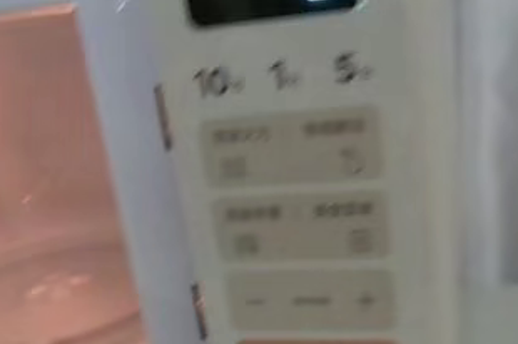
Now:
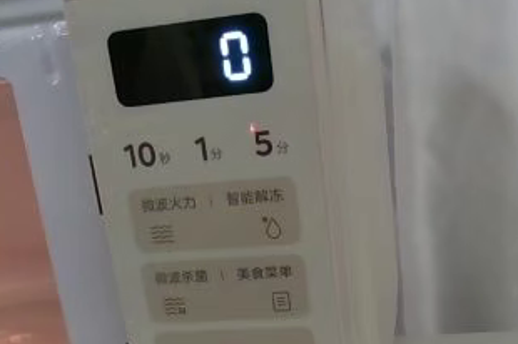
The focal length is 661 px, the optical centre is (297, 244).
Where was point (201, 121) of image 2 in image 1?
[278, 44]
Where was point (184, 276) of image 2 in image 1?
[257, 213]
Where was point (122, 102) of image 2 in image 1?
[193, 24]
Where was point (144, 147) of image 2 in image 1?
[215, 75]
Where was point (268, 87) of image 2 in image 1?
[351, 6]
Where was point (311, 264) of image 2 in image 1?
[394, 201]
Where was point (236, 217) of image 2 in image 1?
[314, 150]
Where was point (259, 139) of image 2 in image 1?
[340, 64]
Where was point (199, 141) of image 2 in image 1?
[275, 66]
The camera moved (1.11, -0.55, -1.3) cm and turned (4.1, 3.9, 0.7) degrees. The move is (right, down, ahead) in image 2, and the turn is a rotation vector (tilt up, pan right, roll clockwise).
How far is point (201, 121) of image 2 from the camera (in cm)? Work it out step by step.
Same point in image 1: (278, 44)
Lens distortion: small
With the camera's turn undone = (278, 44) rotated by (-4.1, -3.9, -0.7) degrees = (231, 94)
Parallax in x = 231 − 201 = 30 px
Pixels from centre = 231 − 297 = -66 px
Depth = (focal length × move right − pixels from centre × move ahead) / parallax = (661 × 1.11 − (-66) × (-1.3)) / 30 = (733.71 − 85.8) / 30 = 647.91 / 30 = 21.6 cm
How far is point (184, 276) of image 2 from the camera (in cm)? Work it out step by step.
Same point in image 1: (257, 213)
Lens distortion: small
With the camera's turn undone = (257, 213) rotated by (-4.1, -3.9, -0.7) degrees = (212, 261)
Parallax in x = 212 − 184 = 28 px
Pixels from centre = 212 − 297 = -85 px
Depth = (focal length × move right − pixels from centre × move ahead) / parallax = (661 × 1.11 − (-85) × (-1.3)) / 28 = (733.71 − 110.5) / 28 = 623.21 / 28 = 22.3 cm
